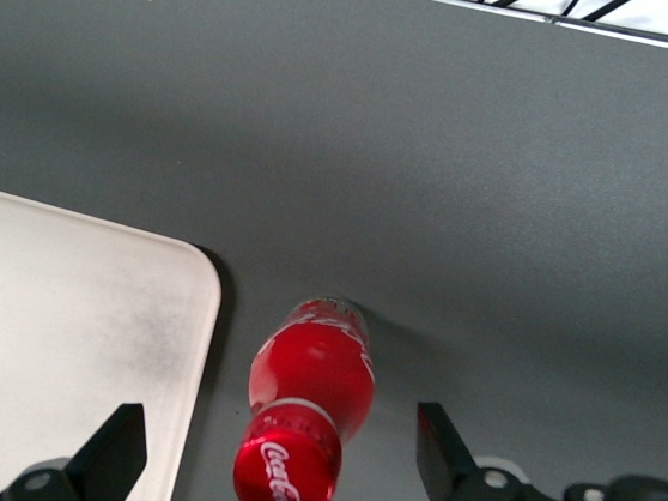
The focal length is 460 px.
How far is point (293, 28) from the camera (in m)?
0.286
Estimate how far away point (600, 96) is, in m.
0.272
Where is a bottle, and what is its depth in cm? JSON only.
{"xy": [311, 410], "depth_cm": 13.4}
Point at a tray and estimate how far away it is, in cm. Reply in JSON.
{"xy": [24, 325], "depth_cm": 30.5}
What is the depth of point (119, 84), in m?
0.296
